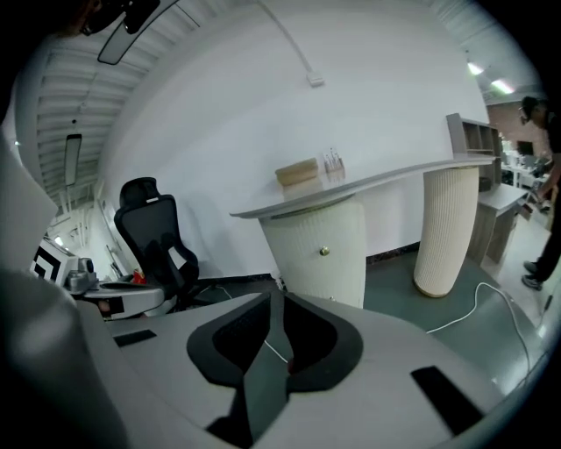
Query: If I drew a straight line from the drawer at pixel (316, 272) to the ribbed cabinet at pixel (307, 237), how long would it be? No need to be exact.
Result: Roughly 13 centimeters.
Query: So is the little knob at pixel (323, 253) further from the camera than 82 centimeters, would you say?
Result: No.
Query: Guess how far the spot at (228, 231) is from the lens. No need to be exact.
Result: Roughly 104 centimeters.
